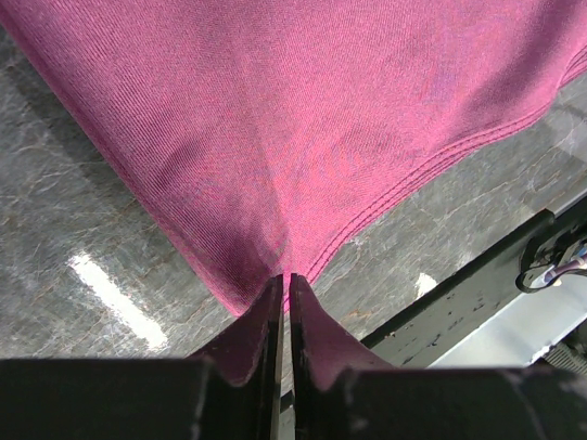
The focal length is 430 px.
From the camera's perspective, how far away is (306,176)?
153 millimetres

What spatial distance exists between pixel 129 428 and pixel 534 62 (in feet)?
0.669

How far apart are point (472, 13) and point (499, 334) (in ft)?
1.392

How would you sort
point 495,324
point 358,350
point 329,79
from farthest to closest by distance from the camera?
point 495,324 > point 329,79 > point 358,350

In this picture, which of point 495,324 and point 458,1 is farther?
point 495,324

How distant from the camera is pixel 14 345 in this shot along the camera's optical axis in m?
0.128

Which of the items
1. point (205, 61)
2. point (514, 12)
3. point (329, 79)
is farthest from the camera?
point (514, 12)

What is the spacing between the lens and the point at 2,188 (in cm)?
10.0

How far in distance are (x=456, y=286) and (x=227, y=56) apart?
0.262m

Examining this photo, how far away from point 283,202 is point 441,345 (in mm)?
285

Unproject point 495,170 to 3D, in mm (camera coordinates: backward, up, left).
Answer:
(-238, 28, -113)

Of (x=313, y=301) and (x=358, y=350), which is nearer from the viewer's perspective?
(x=358, y=350)

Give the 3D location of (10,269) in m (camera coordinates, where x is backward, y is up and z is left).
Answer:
(-0.113, -0.013, 0.076)

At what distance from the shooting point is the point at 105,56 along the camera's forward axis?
9.3 cm

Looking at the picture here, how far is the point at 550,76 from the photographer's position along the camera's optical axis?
0.185 meters

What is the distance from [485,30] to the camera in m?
0.159

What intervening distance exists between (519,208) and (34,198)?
0.290 metres

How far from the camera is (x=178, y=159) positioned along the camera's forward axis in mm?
116

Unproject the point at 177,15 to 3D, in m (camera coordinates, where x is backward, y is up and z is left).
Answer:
(-0.098, 0.047, 0.027)

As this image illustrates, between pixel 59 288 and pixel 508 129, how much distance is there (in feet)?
0.632

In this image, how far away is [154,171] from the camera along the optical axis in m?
0.113

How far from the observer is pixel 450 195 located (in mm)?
226

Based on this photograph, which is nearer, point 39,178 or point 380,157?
point 39,178
